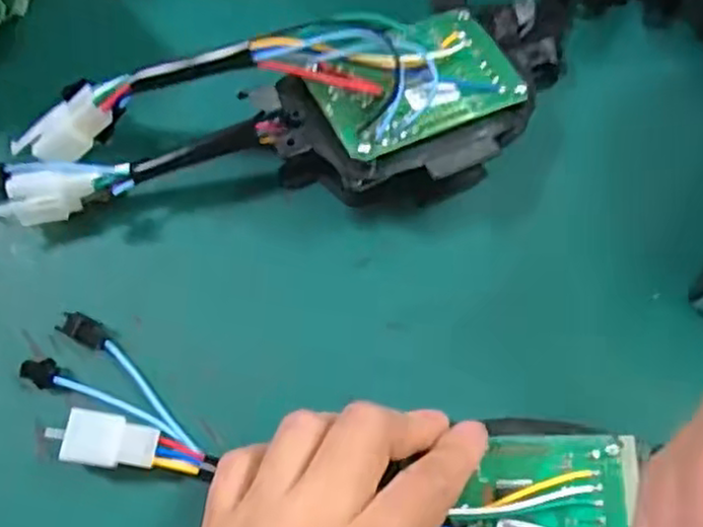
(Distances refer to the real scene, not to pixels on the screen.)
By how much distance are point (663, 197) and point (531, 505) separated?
0.438 ft

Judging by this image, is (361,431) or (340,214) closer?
(361,431)

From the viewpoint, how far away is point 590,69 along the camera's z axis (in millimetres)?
304

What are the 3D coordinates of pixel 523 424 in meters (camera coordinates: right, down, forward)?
(0.061, 0.057, 0.254)

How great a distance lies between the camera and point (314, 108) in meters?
0.265

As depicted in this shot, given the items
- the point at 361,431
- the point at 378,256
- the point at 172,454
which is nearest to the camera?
the point at 361,431

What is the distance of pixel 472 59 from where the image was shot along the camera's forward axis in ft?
0.920

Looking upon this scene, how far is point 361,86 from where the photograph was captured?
269 mm

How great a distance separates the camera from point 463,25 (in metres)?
0.287

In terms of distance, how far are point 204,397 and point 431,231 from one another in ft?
0.343

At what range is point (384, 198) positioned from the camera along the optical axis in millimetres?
284

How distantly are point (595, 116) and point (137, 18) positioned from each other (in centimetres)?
19.4

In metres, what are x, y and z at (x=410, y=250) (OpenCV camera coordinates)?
(0.023, -0.005, 0.278)

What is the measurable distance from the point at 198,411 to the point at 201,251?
0.200ft

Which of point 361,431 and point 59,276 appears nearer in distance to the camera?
point 361,431

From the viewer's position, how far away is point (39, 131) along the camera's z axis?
0.905ft

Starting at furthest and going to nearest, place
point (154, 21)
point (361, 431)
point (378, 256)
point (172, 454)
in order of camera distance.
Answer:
point (154, 21)
point (378, 256)
point (172, 454)
point (361, 431)

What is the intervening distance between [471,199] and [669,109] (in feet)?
0.309

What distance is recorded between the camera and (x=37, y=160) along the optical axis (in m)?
0.280

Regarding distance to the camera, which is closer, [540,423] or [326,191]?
[540,423]

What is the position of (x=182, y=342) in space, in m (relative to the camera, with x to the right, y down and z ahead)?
(-0.062, 0.029, 0.272)

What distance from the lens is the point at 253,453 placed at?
23.0 cm
